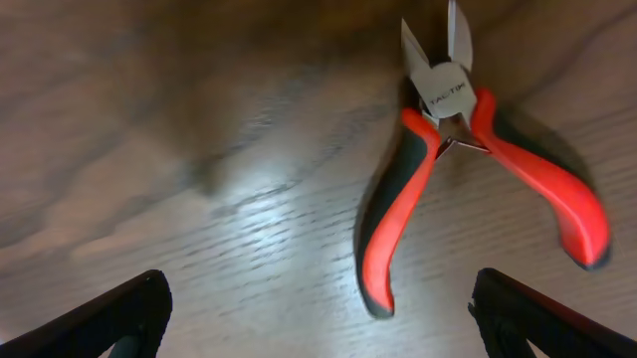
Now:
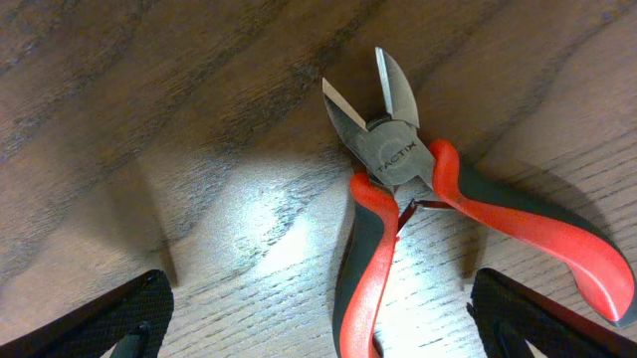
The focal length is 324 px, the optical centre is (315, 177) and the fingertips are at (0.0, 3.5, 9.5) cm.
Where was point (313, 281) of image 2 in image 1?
[346, 206]
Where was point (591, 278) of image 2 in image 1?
[578, 226]
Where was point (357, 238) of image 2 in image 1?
[399, 162]
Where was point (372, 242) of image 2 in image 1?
[413, 165]
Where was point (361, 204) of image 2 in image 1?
[411, 129]
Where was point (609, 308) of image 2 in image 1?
[584, 253]
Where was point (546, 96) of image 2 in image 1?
[569, 69]
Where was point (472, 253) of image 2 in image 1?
[483, 198]
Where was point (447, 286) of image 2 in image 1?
[456, 226]
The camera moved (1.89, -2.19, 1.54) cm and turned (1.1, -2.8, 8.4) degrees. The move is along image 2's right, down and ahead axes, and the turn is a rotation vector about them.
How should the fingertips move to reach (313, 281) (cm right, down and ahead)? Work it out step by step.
Match in image 1: (346, 206)
Lens distortion: small
Without the rotation = (346, 206) rotated by (-1.1, 2.8, -8.4) degrees = (366, 206)
Parallax in y = 206 − 281 = -75 px
Pixels from centre = 206 − 177 = 29 px
Depth = (focal length × move down − pixels from centre × move ahead) / parallax = (324 × (-2.19) − 29 × 1.54) / (-75) = (-709.56 − 44.66) / (-75) = -754.22 / (-75) = 10.1 cm
Right of the camera = (x − centre x) × depth / focal length = (313 − 315) × 10.1 / 324 = -0.1 cm
Down from the camera = (y − centre y) × depth / focal length = (281 − 177) × 10.1 / 324 = 3.2 cm
From the fingertips = (right, down, depth) − fingertips = (-0.1, 3.2, 10.1) − (0.0, 3.5, 9.5) = (-0.1, -0.3, 0.6) cm
Between the fingers? maybe
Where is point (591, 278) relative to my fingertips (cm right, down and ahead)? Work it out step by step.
Match in image 1: (578, 226)
Lens distortion: small
Without the rotation = (578, 226) rotated by (-1.1, 2.8, -8.4) degrees = (611, 193)
Parallax in y = 193 − 278 = -85 px
Pixels from centre = 193 − 177 = 16 px
Depth = (focal length × move down − pixels from centre × move ahead) / parallax = (324 × (-2.19) − 16 × 1.54) / (-85) = (-709.56 − 24.64) / (-85) = -734.2 / (-85) = 8.6 cm
Right of the camera = (x − centre x) × depth / focal length = (591 − 315) × 8.6 / 324 = 7.3 cm
Down from the camera = (y − centre y) × depth / focal length = (278 − 177) × 8.6 / 324 = 2.7 cm
From the fingertips = (right, down, depth) − fingertips = (7.3, 2.7, 8.6) − (0.0, 3.5, 9.5) = (7.3, -0.8, -0.9) cm
Between the fingers? no
